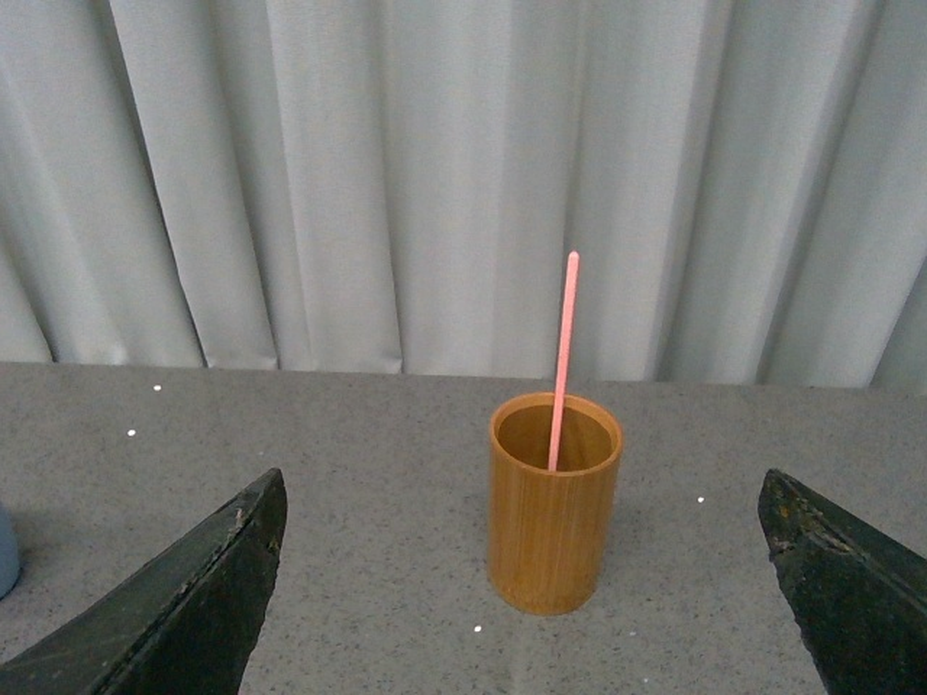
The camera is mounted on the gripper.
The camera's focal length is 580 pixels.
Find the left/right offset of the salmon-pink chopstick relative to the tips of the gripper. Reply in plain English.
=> For the fingers to line up with the salmon-pink chopstick, the hand should shift 64 mm right.
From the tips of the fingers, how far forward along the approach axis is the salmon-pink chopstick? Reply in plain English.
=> Only counting the approach direction, the salmon-pink chopstick is forward of the fingertip plane by 285 mm.
